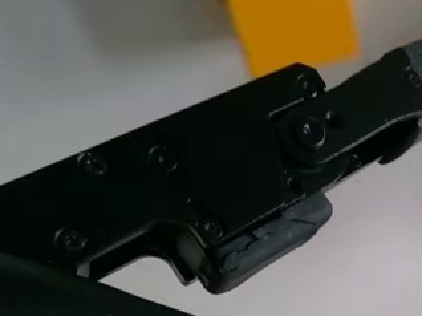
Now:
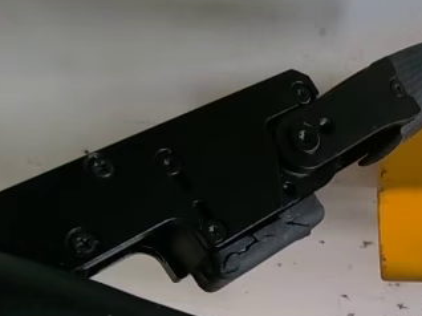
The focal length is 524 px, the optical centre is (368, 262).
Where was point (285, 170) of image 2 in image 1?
on the gripper
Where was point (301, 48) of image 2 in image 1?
out of view
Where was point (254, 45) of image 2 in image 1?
out of view
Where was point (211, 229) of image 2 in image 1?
on the gripper
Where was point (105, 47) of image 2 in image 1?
out of view
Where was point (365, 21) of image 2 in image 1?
out of view
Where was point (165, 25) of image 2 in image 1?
out of view
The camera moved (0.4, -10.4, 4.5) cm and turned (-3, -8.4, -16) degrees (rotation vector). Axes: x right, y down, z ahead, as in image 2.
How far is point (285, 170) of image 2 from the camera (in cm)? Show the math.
In image 1: it moves with the camera, so can't triangulate
Depth: about 9.4 cm
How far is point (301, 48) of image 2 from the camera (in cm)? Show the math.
In image 1: out of view, so can't triangulate
Depth: about 16.8 cm
